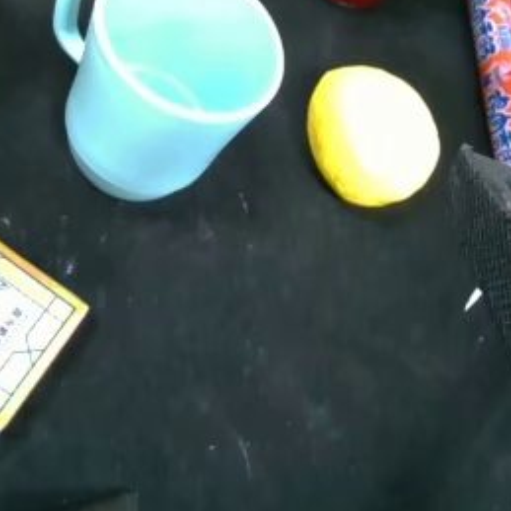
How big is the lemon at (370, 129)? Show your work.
Real span: about 7.4 cm
Edges: (350, 68), (394, 201)
Span in the image = sqrt((394 - 350)^2 + (201 - 68)^2) = 140 px
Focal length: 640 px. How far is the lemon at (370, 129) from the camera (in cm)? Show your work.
Depth = focal length * real span / span in the image = 640 * 7.4 / 140 = 33.8 cm
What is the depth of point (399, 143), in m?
0.329
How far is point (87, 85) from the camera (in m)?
0.267
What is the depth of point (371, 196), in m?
0.339
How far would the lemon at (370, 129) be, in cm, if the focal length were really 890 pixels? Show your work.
Depth = focal length * real span / span in the image = 890 * 7.4 / 140 = 47.0 cm
